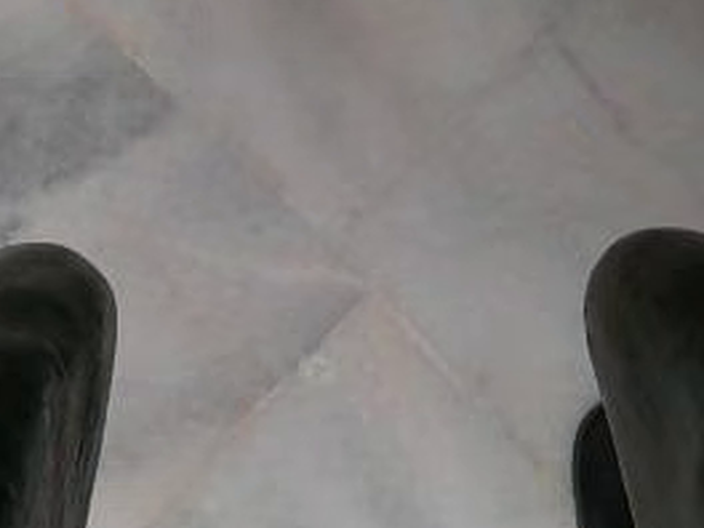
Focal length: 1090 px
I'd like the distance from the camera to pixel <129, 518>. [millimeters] 692 millimeters
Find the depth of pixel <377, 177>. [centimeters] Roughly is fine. 68 centimeters
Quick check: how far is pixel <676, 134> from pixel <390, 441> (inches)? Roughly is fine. 10 inches
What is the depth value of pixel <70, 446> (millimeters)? 81 millimeters
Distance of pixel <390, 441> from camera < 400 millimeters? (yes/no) No
